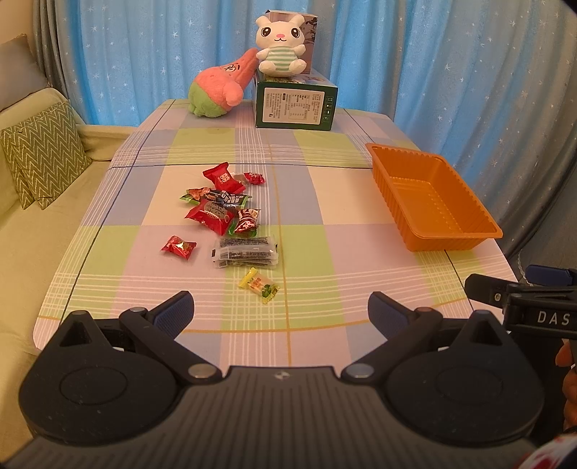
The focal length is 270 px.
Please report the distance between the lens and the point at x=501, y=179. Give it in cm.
93.2 centimetres
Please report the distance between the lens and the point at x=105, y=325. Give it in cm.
8.0 centimetres
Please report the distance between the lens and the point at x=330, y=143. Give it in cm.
63.8 centimetres
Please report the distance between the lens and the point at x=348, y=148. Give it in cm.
63.2 centimetres
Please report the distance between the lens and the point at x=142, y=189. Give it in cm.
45.0 centimetres
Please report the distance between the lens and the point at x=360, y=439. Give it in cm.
3.8 centimetres
